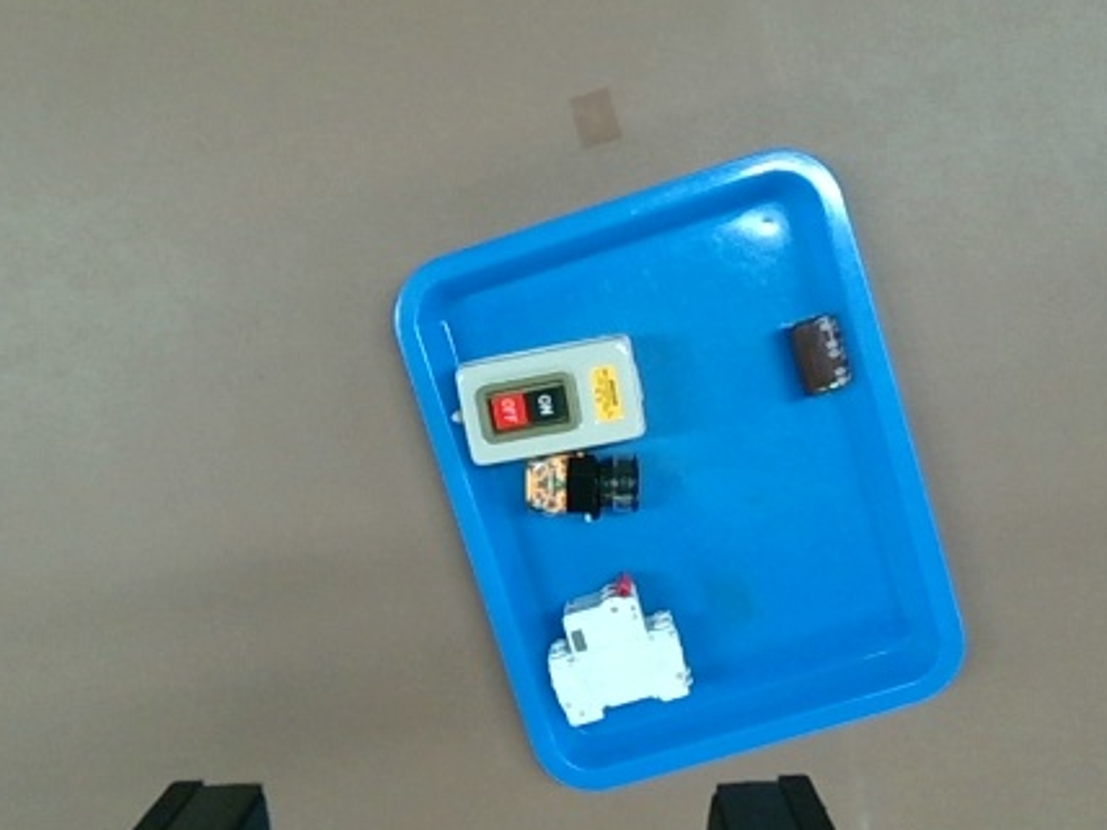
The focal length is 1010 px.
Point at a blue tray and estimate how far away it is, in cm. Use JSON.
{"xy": [784, 533], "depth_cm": 61.1}
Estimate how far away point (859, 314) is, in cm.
56.9
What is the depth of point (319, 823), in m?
0.65
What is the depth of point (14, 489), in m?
0.64
